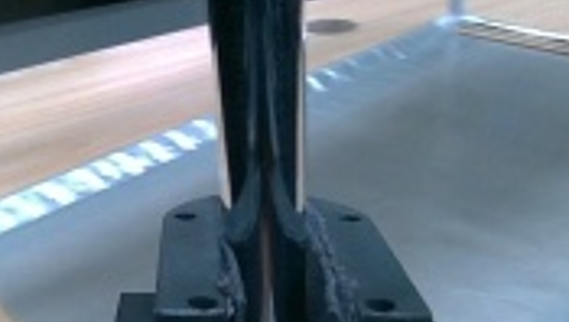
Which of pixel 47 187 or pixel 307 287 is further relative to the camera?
pixel 47 187

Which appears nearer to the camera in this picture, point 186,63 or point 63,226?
point 63,226

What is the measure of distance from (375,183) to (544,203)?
8.1cm

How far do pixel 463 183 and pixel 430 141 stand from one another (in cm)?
5.3

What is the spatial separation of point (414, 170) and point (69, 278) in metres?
0.192

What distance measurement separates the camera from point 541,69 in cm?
53.1

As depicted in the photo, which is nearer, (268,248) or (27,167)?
(268,248)

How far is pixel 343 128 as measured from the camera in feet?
1.458

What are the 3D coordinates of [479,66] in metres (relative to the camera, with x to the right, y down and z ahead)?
(0.140, -0.067, 0.544)

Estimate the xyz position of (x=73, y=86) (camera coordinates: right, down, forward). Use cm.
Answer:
(-16.3, -5.7, 53.2)

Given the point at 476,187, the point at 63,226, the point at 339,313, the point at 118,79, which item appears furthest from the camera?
the point at 118,79

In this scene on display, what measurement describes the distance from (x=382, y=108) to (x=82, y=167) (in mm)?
195

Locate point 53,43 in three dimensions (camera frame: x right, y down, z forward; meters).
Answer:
(-0.590, -0.298, 1.765)

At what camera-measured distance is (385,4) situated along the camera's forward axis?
2.320 ft

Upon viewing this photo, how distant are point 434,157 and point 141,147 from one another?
170 mm

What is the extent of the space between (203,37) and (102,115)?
0.186 m

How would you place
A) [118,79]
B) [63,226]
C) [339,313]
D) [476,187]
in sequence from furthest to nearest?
1. [118,79]
2. [476,187]
3. [63,226]
4. [339,313]

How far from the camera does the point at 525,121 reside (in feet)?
1.470

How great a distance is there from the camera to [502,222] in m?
0.342

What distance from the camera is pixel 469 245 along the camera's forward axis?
1.066 ft

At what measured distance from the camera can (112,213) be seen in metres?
0.354

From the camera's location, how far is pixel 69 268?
30.9cm

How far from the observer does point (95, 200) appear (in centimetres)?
36.6
